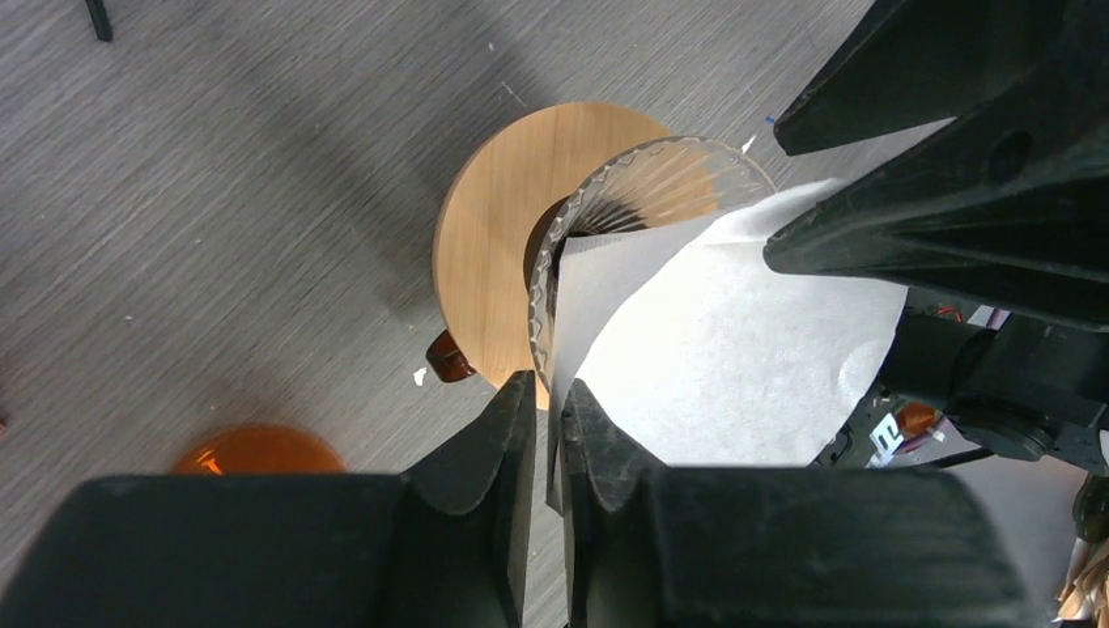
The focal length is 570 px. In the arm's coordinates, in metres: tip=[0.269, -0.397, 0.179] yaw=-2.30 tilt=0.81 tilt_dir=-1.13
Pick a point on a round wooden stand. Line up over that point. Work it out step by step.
Round wooden stand: pixel (536, 160)
Where the gripper would land: (481, 342)
Error right in the image ≈ 0.021 m
Error up in the image ≈ 0.065 m
Image right, in the arm's axes = (cos(yaw), sin(yaw)) = (cos(-2.30), sin(-2.30)) = (-0.666, -0.746)
Image up, in the arm's axes = (-sin(yaw), cos(yaw)) = (0.746, -0.666)
Move = error right × image right + error up × image up = 0.021 × (-0.666, -0.746) + 0.065 × (0.746, -0.666) = (0.035, -0.059) m
Target = tip + move = (0.269, -0.397) + (0.035, -0.059) = (0.304, -0.456) m
Distance to move = √(0.035² + (-0.059)²) = 0.069 m
Lined up already (within 0.02 m)? 0.069 ≥ 0.02, so no
